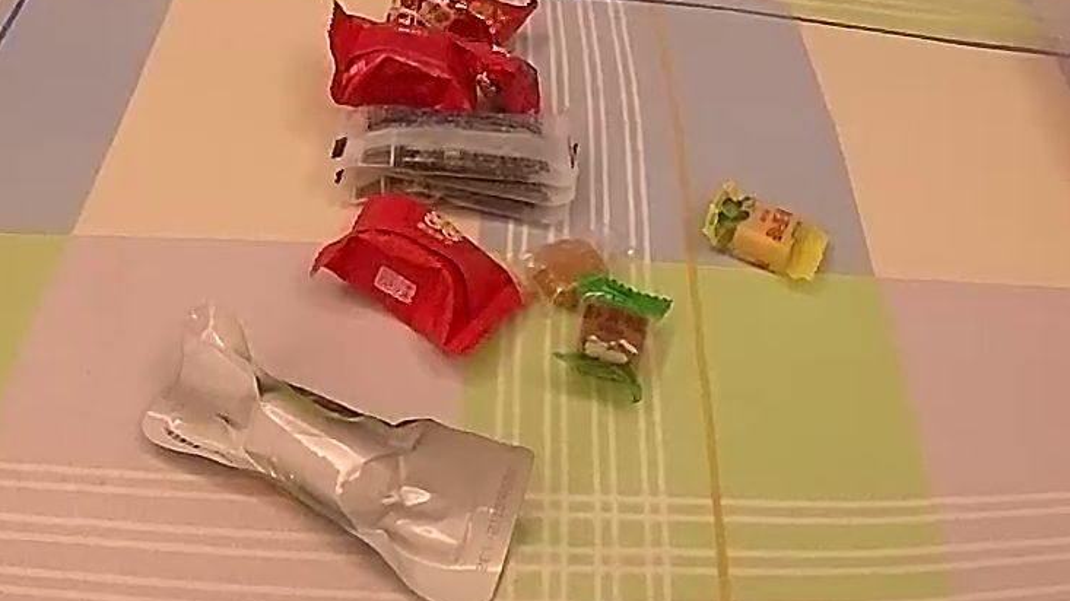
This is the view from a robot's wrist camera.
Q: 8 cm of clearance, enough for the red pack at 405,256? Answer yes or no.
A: Yes.
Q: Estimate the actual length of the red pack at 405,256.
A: 5.7 cm.
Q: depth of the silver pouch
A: 29.6 cm.
